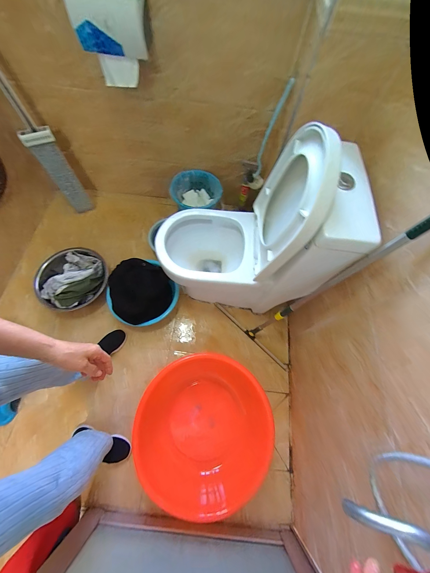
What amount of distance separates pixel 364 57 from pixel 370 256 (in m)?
0.569

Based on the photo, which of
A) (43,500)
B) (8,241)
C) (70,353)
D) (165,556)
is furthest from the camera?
(8,241)

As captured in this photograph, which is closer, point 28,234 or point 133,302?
point 133,302

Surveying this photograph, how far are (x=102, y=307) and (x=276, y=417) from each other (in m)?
1.033

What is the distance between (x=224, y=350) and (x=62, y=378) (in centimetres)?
67.1

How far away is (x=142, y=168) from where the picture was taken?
125.1cm

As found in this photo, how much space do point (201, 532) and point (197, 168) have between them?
1.630 meters

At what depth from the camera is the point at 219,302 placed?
1.170 m

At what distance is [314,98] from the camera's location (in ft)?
2.229

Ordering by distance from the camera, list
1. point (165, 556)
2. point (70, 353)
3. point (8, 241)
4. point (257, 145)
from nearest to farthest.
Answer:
point (70, 353) → point (165, 556) → point (257, 145) → point (8, 241)

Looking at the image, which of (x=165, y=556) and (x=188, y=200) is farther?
(x=188, y=200)

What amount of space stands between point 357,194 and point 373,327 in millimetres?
348

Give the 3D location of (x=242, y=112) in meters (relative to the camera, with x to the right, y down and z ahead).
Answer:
(0.124, -0.786, 0.963)

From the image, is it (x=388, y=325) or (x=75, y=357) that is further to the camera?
(x=388, y=325)

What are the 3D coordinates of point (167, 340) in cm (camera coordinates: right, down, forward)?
(-24.3, 27.8, 108.8)

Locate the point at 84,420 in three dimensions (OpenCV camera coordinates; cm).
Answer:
(-58.1, 60.0, 95.1)

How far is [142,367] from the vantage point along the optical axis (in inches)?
41.12

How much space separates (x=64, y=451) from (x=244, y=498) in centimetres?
65.5

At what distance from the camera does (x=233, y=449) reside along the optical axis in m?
0.897

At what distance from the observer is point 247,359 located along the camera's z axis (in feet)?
3.498

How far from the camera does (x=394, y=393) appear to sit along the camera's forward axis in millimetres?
481

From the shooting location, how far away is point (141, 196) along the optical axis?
1437mm

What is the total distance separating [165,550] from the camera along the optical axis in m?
0.707
